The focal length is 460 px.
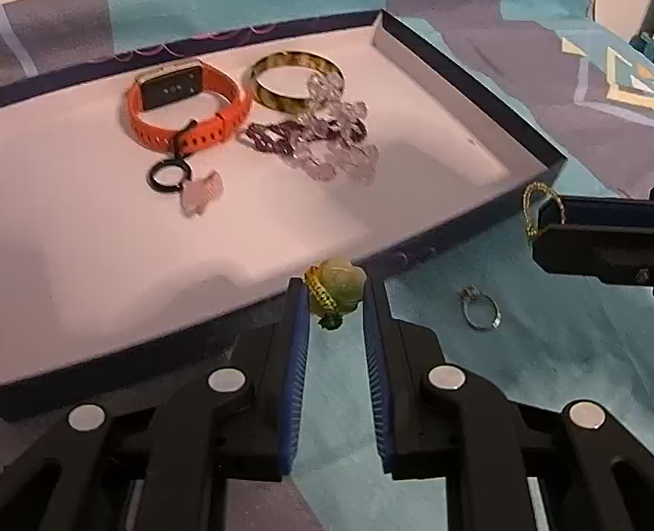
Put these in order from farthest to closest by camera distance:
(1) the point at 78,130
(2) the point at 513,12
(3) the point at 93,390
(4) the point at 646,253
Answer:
(2) the point at 513,12 > (1) the point at 78,130 > (3) the point at 93,390 > (4) the point at 646,253

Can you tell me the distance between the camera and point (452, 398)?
7.9 centimetres

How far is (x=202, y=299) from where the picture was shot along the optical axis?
0.187m

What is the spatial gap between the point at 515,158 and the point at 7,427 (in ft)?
0.963

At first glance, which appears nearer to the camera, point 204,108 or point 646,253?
point 646,253

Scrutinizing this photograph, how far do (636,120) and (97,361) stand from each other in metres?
0.419

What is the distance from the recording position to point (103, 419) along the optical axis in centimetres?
7.2

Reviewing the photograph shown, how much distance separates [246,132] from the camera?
9.80 inches

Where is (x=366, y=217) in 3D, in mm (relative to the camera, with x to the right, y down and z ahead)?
(20, -23, 225)

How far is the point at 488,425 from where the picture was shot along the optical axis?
0.236ft

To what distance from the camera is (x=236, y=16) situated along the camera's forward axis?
0.327 metres

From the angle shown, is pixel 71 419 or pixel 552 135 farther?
pixel 552 135

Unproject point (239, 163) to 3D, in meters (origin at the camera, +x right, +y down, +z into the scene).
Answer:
(-0.046, -0.053, 0.235)

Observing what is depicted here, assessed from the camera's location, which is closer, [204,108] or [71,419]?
[71,419]

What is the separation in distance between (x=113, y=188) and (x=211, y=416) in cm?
17.4

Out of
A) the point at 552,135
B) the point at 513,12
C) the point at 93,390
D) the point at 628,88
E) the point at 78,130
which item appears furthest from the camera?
the point at 513,12

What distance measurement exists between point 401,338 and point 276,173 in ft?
0.513

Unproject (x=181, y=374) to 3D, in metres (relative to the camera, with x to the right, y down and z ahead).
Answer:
(-0.055, 0.043, 0.168)

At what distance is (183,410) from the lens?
0.076 meters

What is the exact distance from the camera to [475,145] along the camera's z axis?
270 mm

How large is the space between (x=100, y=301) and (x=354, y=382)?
0.358 feet

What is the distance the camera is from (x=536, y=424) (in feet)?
0.259

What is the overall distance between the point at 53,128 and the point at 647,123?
0.462 m
